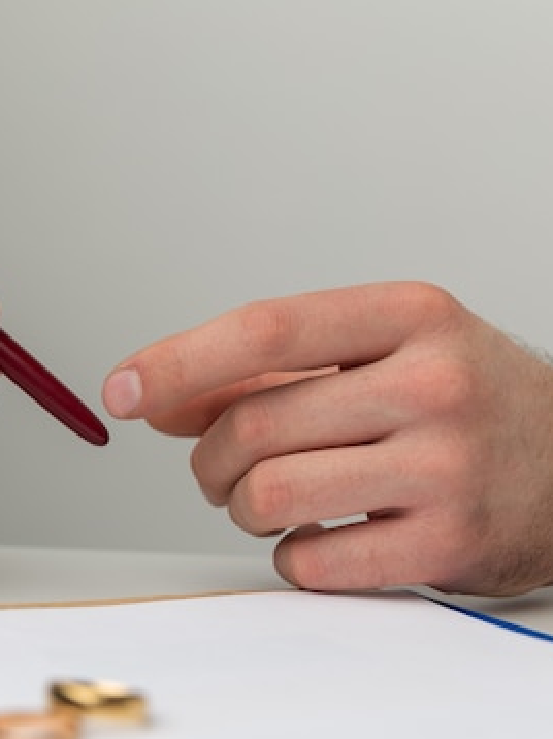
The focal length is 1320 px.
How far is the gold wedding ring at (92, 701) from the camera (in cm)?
46.2
